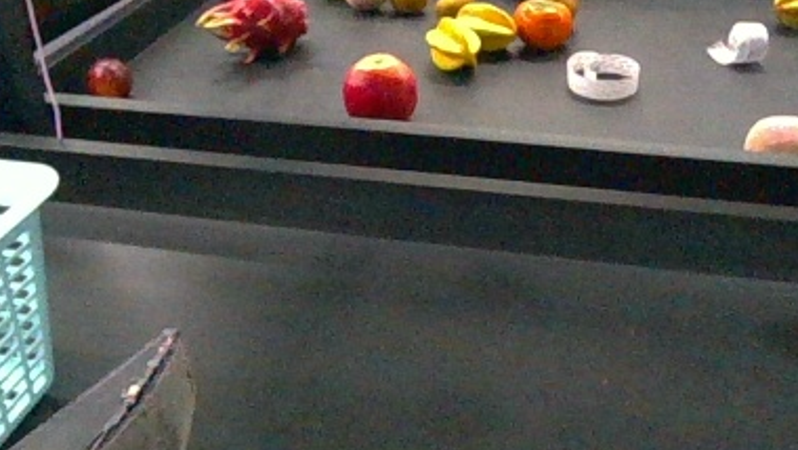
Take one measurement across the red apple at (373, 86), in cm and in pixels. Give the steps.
Real size ~ 9.3 cm
Edges: (343, 86), (416, 86)
Size in pixels = 416 - 343 = 73 px
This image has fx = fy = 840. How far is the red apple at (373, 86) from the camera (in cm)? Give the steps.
Distance from the camera = focal length * real size / size in pixels = 840 * 9.3 / 73 = 107.0 cm
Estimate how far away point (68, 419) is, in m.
0.083
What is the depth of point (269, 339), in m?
0.735
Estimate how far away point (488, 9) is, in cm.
129.3
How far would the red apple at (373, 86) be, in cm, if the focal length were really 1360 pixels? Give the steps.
Distance from the camera = focal length * real size / size in pixels = 1360 * 9.3 / 73 = 173.3 cm
